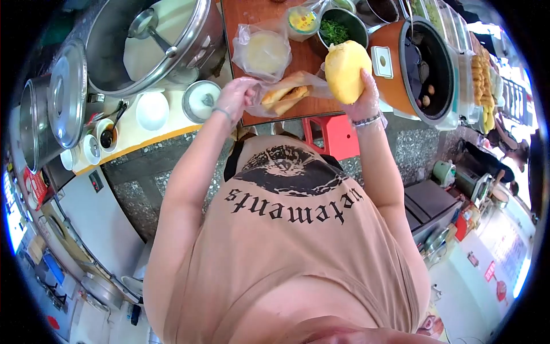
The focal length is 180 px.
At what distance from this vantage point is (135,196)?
1.440 metres

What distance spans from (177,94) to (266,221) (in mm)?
705

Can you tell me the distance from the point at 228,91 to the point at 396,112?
0.612m

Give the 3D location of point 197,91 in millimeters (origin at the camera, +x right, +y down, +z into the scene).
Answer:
(-294, -318, 568)

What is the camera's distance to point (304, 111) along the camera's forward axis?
58.3cm

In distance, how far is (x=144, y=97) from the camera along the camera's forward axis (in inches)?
20.39

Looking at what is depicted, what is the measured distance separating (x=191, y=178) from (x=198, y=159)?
0.039 metres

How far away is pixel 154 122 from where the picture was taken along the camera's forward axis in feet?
1.933

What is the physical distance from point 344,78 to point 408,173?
7.399 feet

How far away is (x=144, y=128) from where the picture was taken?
0.595 metres

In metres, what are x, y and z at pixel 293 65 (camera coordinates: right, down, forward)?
(0.062, -0.363, 0.502)

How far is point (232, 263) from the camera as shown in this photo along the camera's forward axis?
16.7 cm

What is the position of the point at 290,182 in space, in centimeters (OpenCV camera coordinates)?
(2.3, 1.1, 25.3)

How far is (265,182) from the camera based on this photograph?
0.251 meters

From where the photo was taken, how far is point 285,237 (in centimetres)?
19.4

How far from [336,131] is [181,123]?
2.643 feet

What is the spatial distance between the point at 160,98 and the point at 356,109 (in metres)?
0.673

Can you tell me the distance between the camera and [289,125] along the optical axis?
4.643 ft
